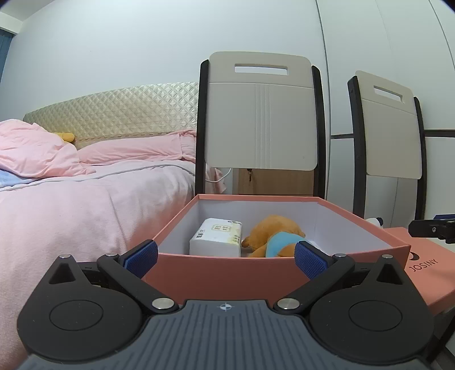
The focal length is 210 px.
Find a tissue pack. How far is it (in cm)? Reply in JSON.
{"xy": [217, 238], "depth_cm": 36.3}
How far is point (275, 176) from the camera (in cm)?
95.9
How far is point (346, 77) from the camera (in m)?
1.032
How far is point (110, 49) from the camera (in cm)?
120.7
